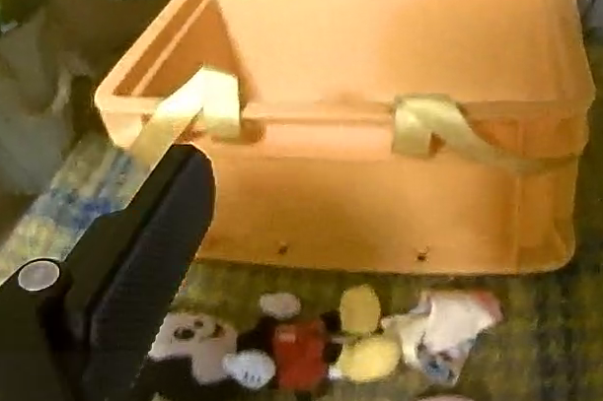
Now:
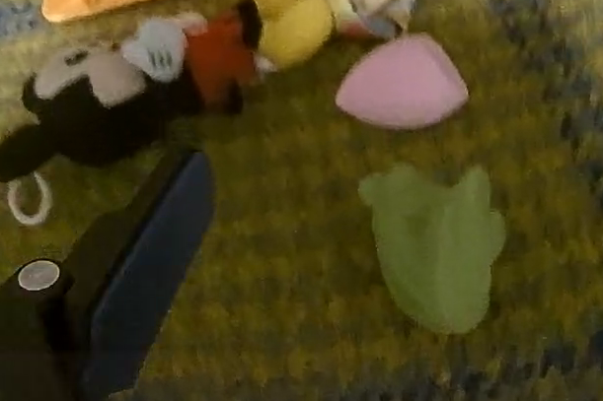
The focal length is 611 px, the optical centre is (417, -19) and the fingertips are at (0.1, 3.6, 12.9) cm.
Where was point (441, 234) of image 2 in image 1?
out of view
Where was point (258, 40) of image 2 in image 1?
[335, 359]
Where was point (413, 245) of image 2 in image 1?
out of view
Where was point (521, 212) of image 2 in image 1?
out of view
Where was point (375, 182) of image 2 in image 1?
out of view
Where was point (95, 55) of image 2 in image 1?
[199, 338]
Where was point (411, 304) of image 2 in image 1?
out of view
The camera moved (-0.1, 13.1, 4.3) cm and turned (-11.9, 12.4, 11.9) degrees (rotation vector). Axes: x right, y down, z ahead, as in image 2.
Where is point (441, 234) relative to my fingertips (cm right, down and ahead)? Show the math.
In image 1: out of view, so can't triangulate
Estimated depth ≈ 16.7 cm
Right of the camera ≈ 0.7 cm
Down from the camera ≈ 7.4 cm
From the fingertips = (right, down, depth) − fingertips = (0.7, 7.4, 16.7) − (0.1, 3.6, 12.9) = (0.6, 3.8, 3.8) cm
Between the fingers? no
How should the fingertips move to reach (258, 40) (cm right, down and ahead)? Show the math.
In image 1: (335, 359)
Lens distortion: too large to triangulate
Estimated depth ≈ 26.7 cm
Right of the camera ≈ -7.2 cm
Down from the camera ≈ 2.7 cm
From the fingertips = (right, down, depth) − fingertips = (-7.2, 2.7, 26.7) − (0.1, 3.6, 12.9) = (-7.3, -0.9, 13.8) cm
Between the fingers? no
